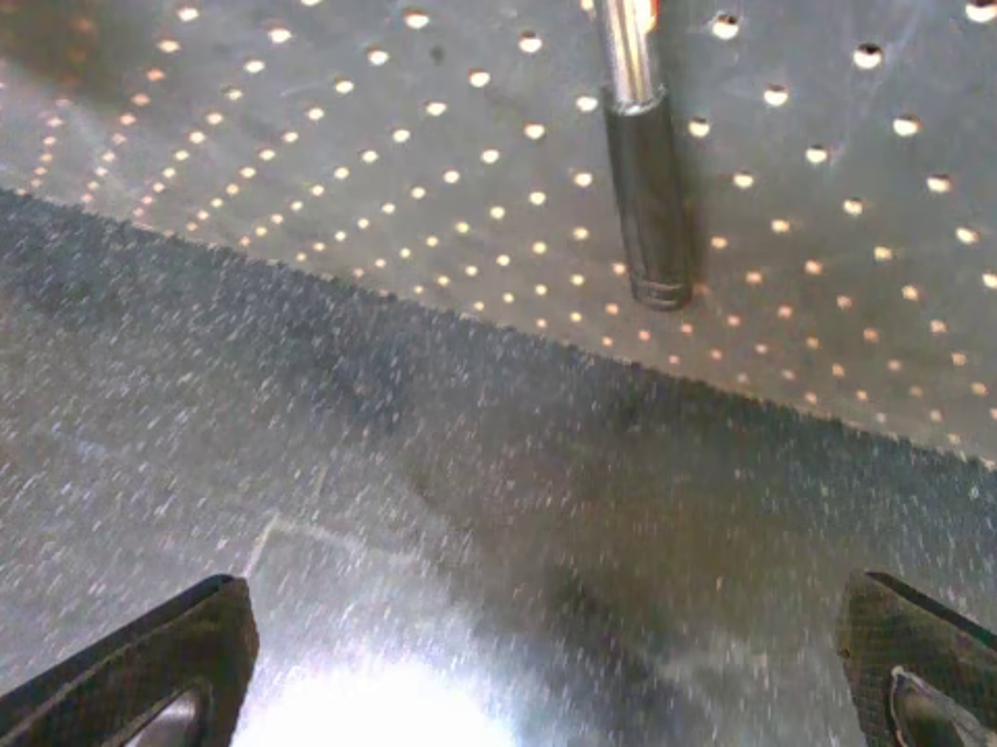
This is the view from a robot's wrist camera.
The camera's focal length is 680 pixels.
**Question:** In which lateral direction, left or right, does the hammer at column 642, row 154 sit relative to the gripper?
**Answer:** Right, as far as I can tell.

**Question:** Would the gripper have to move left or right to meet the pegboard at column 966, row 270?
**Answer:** Right, that's it.

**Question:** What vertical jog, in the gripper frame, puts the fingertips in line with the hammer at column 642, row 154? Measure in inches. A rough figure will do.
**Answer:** Go 2 inches up.

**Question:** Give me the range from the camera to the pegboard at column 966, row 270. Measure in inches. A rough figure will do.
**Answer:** That's 6 inches.

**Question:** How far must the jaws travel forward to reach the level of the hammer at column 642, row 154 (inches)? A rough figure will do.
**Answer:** 3 inches ahead.

